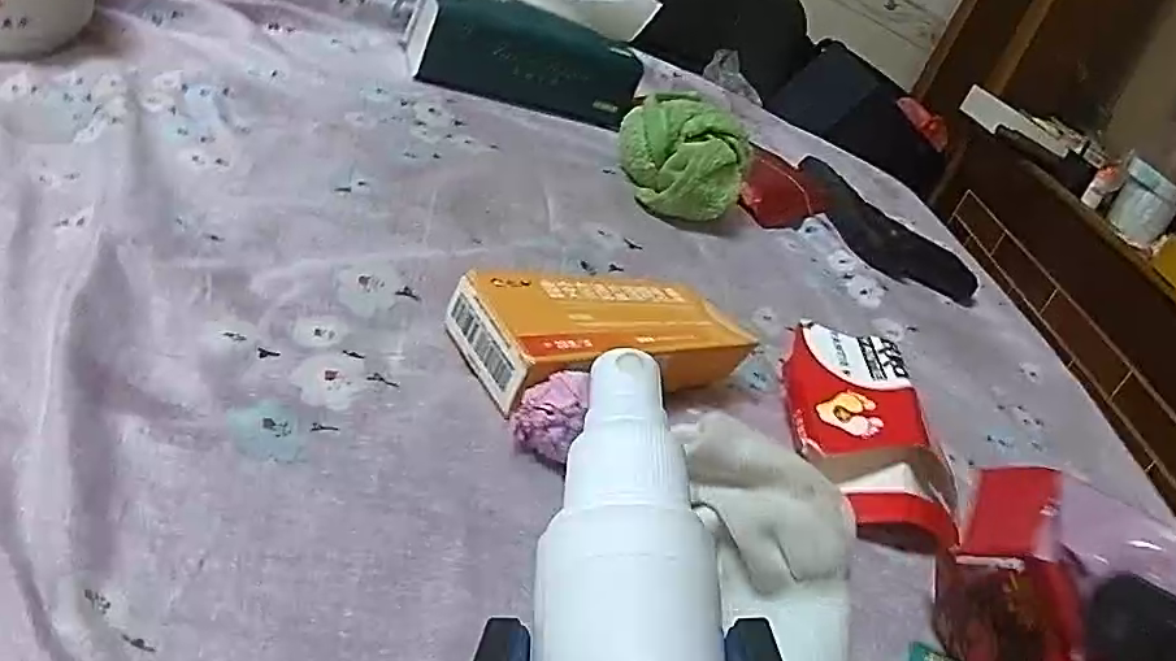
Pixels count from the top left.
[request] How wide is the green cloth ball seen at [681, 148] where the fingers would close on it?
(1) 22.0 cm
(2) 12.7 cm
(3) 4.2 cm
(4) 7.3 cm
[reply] 4
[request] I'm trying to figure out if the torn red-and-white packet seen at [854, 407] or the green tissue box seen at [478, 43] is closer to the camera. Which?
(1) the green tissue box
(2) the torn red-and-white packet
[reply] 2
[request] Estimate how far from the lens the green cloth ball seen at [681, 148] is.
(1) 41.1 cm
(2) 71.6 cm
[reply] 1
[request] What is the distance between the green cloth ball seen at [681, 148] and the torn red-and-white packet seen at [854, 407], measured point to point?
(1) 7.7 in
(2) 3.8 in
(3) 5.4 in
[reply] 1
